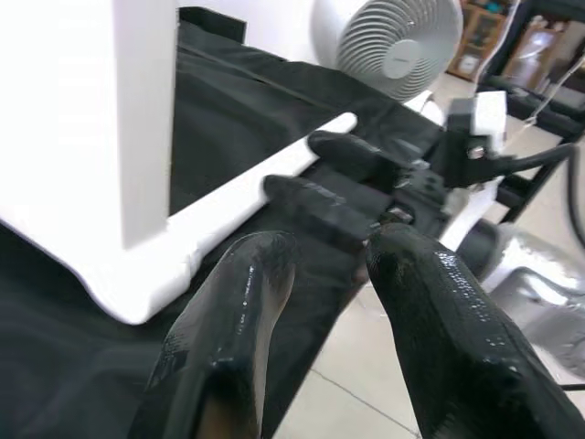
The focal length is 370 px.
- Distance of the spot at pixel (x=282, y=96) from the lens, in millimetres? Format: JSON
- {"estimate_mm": 560}
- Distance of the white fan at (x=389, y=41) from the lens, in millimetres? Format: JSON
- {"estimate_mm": 667}
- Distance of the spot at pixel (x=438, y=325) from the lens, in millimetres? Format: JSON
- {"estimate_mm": 64}
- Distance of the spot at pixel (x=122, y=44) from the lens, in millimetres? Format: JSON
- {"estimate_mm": 140}
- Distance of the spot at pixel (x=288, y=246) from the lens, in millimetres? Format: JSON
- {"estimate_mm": 96}
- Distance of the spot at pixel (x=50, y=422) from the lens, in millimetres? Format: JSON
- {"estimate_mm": 173}
